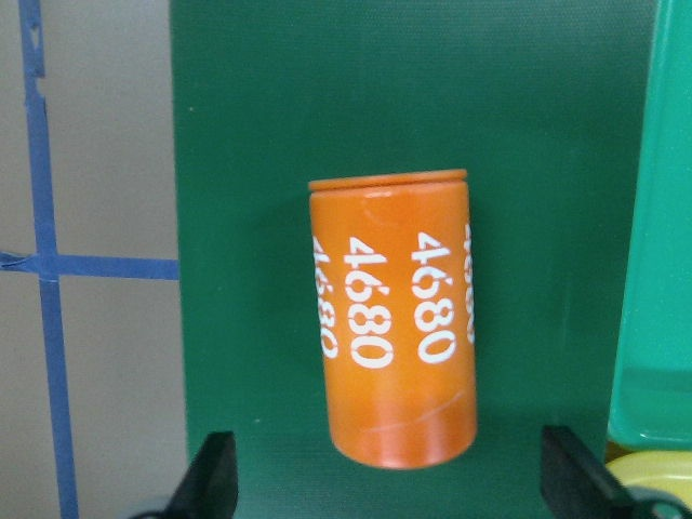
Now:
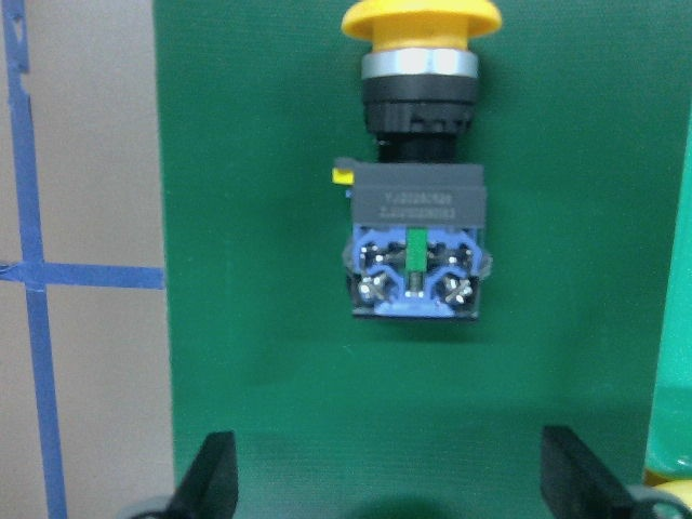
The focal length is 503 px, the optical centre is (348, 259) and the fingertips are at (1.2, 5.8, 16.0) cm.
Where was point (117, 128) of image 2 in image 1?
[130, 128]
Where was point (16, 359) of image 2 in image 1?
[30, 347]
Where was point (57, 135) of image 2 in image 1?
[72, 135]
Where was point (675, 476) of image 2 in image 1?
[638, 447]
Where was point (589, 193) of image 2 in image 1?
[557, 182]
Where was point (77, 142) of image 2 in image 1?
[91, 141]
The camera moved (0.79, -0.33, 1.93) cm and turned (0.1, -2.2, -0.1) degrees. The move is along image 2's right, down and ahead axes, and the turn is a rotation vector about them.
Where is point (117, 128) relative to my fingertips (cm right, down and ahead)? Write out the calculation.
Match in image 1: (130, 128)
Lens distortion: small
Corrected for the turn = (130, 128) rotated by (-0.1, 2.2, 0.1) degrees = (153, 131)
Shift in x = 153 - 117 = 36 px
Pixels from centre = 153 - 348 = -195 px
Depth = (focal length · move right - pixels from centre · move ahead) / shift = (503 · 0.79 - (-195) · 1.93) / 36 = (397.37 - (-376.35)) / 36 = 773.72 / 36 = 21.5 cm
Right of the camera = (x - centre x) · depth / focal length = (117 - 348) · 21.5 / 503 = -9.9 cm
Down from the camera = (y - centre y) · depth / focal length = (128 - 259) · 21.5 / 503 = -5.6 cm
From the fingertips = (right, down, depth) - fingertips = (-9.9, -5.6, 21.5) - (1.2, 5.8, 16.0) = (-11.1, -11.4, 5.5) cm
If I closed now, would that point be between the fingertips? no
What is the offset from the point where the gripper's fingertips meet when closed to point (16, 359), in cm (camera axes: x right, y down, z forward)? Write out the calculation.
Match in image 1: (30, 347)
Lens distortion: small
Corrected for the turn = (30, 347) rotated by (-0.1, 2.2, 0.1) degrees = (56, 345)
Shift in x = 56 - 16 = 40 px
Pixels from centre = 56 - 348 = -292 px
Depth = (focal length · move right - pixels from centre · move ahead) / shift = (503 · 0.79 - (-292) · 1.93) / 40 = (397.37 - (-563.56)) / 40 = 960.93 / 40 = 24.0 cm
Right of the camera = (x - centre x) · depth / focal length = (16 - 348) · 24.0 / 503 = -15.8 cm
Down from the camera = (y - centre y) · depth / focal length = (359 - 259) · 24.0 / 503 = 4.8 cm
From the fingertips = (right, down, depth) - fingertips = (-15.8, 4.8, 24.0) - (1.2, 5.8, 16.0) = (-17.0, -1.0, 8.0) cm
If I closed now, would that point be between the fingertips? no
